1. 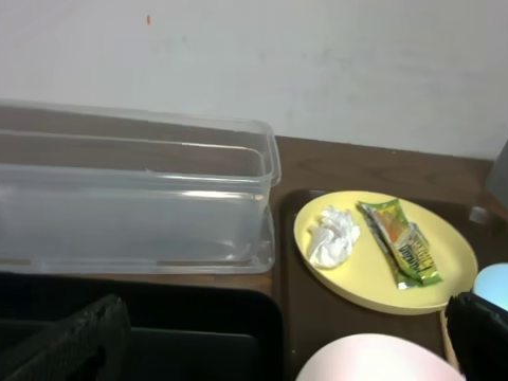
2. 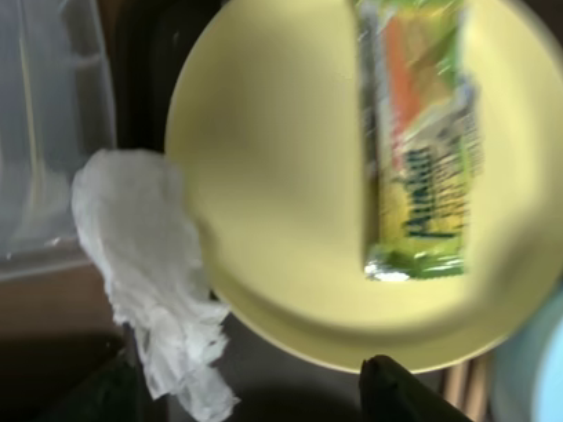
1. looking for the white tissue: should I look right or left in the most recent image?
left
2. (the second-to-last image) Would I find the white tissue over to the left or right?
right
